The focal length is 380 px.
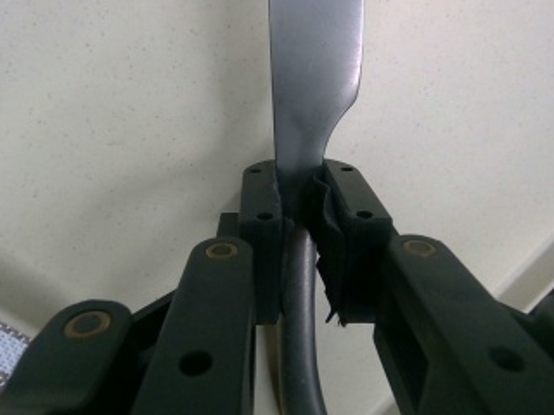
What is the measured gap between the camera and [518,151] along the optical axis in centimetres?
15.2

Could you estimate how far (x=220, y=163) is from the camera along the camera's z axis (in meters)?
0.12

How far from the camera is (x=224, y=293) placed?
0.207 ft

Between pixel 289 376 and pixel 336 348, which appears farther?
pixel 336 348

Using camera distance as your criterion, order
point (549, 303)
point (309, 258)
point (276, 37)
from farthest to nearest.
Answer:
point (309, 258), point (276, 37), point (549, 303)

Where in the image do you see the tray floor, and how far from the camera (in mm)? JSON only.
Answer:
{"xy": [77, 130], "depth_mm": 101}

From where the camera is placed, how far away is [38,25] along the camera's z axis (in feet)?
0.30

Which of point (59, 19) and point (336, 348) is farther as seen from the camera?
point (336, 348)

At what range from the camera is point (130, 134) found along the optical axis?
0.11 meters

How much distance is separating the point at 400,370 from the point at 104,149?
0.09 metres

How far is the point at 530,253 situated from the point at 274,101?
14.6 centimetres

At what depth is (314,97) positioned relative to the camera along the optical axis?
3.59 inches

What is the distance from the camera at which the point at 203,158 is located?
4.48 inches

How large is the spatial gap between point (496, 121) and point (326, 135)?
8.8 centimetres

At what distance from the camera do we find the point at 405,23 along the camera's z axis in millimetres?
123

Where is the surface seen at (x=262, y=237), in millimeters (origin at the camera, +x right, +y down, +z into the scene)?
(-3, 6, 79)

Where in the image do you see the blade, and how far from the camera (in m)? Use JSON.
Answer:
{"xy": [317, 78], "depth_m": 0.089}

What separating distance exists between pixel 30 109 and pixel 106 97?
0.062ft

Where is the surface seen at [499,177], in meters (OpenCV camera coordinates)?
(0.090, -0.012, 0.153)
